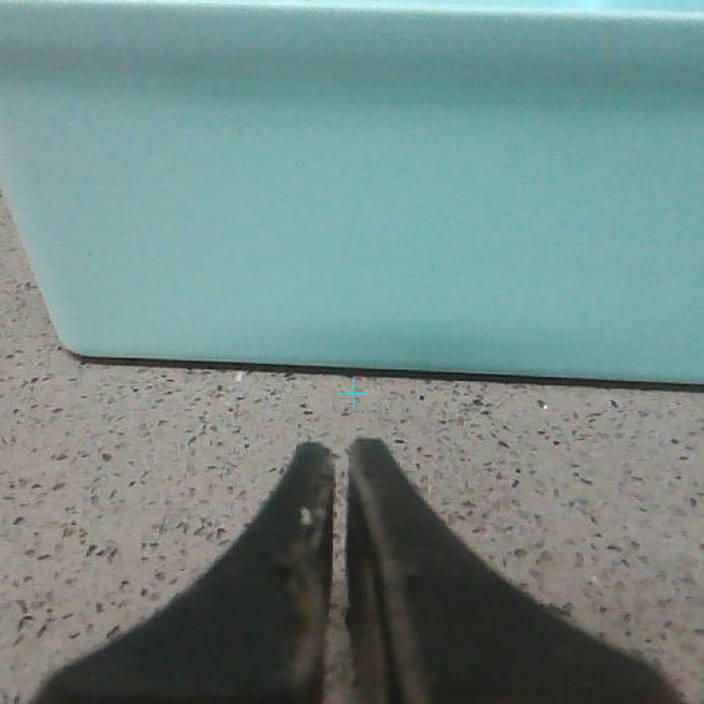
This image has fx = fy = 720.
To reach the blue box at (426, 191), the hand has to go right.
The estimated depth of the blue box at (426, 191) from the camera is 17.0 centimeters.
